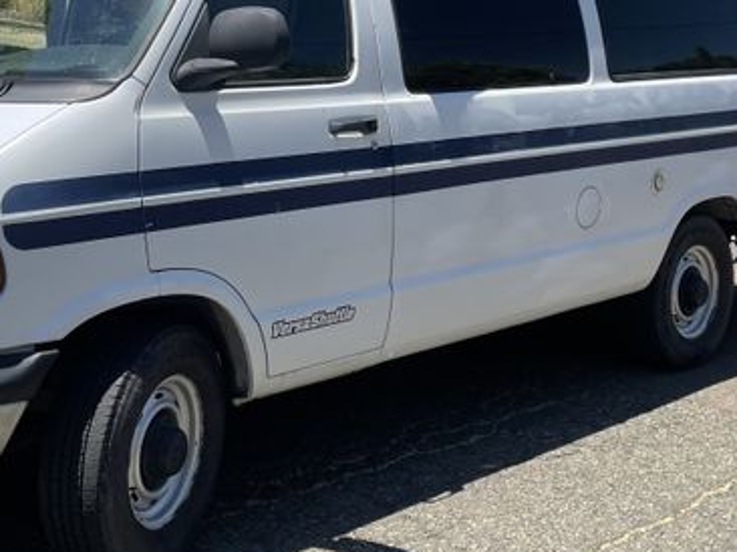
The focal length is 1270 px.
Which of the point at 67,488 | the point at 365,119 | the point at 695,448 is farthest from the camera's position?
the point at 695,448

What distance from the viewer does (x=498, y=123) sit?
16.5 ft

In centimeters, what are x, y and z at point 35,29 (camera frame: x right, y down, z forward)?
(-114, -84, 423)

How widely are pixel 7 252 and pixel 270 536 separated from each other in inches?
57.1

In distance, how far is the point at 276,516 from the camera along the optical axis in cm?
456

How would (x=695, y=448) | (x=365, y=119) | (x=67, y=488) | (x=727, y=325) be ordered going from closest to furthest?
(x=67, y=488)
(x=365, y=119)
(x=695, y=448)
(x=727, y=325)

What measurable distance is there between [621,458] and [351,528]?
1310 mm

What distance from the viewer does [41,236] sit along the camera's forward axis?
3.59 metres

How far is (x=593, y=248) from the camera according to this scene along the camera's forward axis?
563cm

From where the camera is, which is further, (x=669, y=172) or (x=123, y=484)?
(x=669, y=172)

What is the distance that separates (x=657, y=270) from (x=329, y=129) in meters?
2.34

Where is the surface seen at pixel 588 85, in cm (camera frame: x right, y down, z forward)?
(95, -83, 555)

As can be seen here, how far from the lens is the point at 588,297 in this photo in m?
5.70

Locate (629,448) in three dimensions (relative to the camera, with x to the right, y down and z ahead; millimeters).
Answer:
(1050, 689, 5348)

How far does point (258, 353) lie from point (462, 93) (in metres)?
1.38

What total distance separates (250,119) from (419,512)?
1.53m

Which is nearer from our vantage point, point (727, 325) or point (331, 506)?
point (331, 506)

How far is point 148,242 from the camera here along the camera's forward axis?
151 inches

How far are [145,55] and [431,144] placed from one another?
127 centimetres

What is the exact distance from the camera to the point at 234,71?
4.00 metres

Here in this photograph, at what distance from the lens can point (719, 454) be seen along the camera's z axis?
532 cm

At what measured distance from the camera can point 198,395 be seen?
4113 mm

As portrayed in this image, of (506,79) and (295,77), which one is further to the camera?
(506,79)
